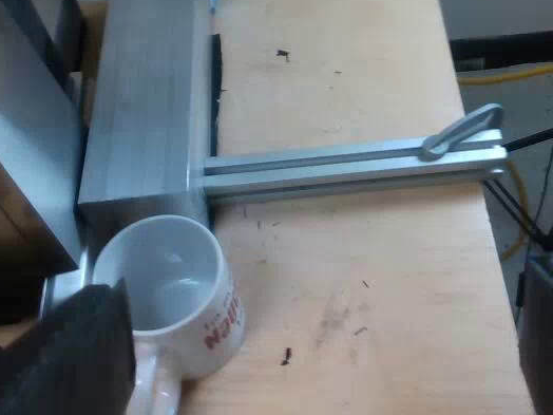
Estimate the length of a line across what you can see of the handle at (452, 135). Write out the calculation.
Physical size ≈ 7.5 cm
Endpoints: (421, 152), (502, 110)
Apparent size = √((502 − 421)² + (152 − 110)²) = 91 px
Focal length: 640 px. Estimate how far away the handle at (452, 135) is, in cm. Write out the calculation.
Depth = focal length × physical size ÷ apparent size = 640 × 7.5 ÷ 91 = 52.7 cm
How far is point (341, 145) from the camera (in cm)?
56.2
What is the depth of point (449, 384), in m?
0.441
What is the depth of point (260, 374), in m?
0.453
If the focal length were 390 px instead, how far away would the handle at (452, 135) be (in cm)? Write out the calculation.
Depth = focal length × physical size ÷ apparent size = 390 × 7.5 ÷ 91 = 32.1 cm
